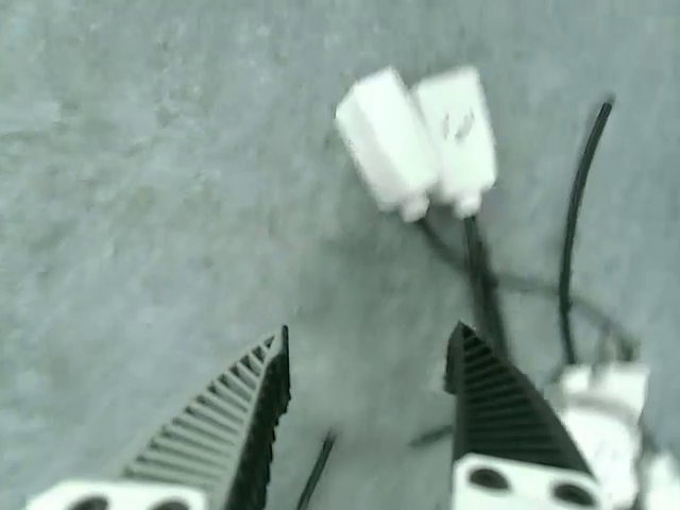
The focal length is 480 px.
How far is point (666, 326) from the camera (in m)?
0.249
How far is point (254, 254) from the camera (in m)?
0.205
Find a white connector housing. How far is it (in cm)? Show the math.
Pixel: (449, 98)
Edges: (444, 73), (475, 213)
Span in pixels = sqrt((475 - 444)^2 + (213 - 73)^2) = 143 px
Actual span ≈ 6.2 cm
Distance = focal length * actual span / span in pixels = 480 * 6.2 / 143 = 20.8 cm
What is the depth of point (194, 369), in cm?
19.7
